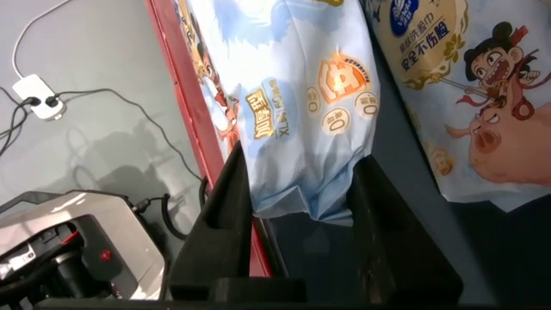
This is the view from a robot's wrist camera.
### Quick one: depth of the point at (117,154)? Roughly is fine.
105 cm.

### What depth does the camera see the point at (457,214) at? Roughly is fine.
21 cm.

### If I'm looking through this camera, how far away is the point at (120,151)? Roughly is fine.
105 cm.

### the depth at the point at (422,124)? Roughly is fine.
20 cm.

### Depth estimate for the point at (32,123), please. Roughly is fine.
105 cm.

